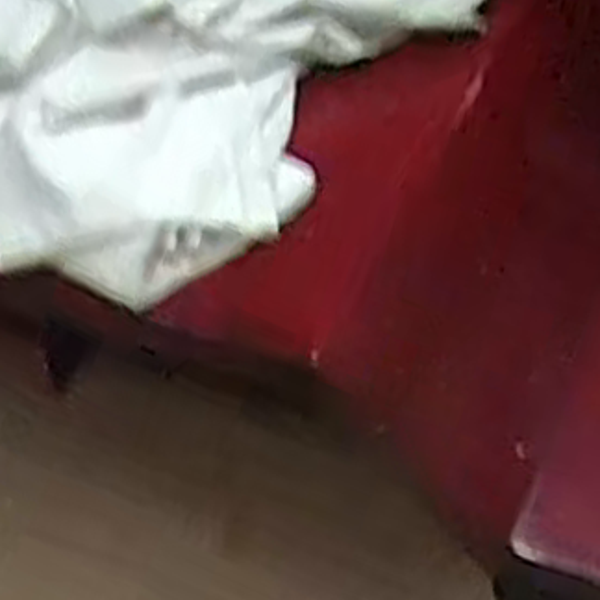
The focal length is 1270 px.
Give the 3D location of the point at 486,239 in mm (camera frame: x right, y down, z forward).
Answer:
(182, -58, 1264)

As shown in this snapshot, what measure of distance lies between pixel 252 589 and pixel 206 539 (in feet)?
0.289

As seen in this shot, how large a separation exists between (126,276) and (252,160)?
16.7 centimetres

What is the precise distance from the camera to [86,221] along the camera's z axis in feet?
3.281

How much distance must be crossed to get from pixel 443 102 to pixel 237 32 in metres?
0.197

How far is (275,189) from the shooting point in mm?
1056

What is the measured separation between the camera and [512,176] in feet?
4.086

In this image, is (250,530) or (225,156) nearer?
(225,156)

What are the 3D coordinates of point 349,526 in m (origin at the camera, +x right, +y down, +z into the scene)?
(0.061, 0.281, 1.565)

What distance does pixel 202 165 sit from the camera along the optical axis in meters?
1.054

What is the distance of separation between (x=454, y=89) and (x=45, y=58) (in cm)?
37.0

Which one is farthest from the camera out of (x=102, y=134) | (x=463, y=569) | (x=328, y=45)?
(x=463, y=569)

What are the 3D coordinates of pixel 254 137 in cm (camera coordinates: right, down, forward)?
(-3.8, -13.5, 107.5)

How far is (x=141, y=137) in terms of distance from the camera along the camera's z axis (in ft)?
3.423

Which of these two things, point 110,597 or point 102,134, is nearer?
point 102,134

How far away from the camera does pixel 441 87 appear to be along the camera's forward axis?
117.5 centimetres

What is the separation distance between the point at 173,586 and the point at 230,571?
7.8 cm

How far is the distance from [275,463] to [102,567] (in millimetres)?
271

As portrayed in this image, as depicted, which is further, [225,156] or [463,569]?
[463,569]

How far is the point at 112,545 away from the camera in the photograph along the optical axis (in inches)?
63.83

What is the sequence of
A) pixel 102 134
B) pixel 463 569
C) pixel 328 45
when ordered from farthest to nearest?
pixel 463 569, pixel 328 45, pixel 102 134

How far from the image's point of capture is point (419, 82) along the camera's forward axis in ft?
3.838

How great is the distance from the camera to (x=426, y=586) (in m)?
1.551
